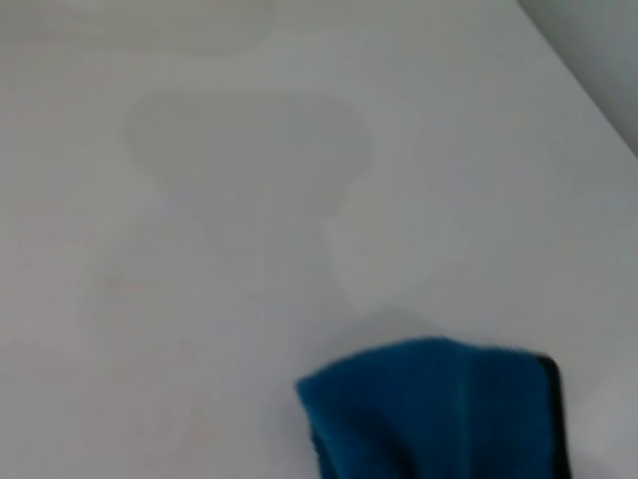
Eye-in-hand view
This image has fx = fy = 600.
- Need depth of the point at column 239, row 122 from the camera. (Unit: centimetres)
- I'd estimate 31.0 centimetres.
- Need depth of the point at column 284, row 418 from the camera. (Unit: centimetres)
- I'd estimate 25.2 centimetres.
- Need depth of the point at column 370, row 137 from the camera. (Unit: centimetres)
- I'd estimate 32.6 centimetres.
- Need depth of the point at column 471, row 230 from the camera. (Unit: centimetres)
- I'd estimate 31.3 centimetres.
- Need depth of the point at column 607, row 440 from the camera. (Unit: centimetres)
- I'd estimate 27.5 centimetres.
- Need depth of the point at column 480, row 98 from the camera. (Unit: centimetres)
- I'd estimate 35.8 centimetres.
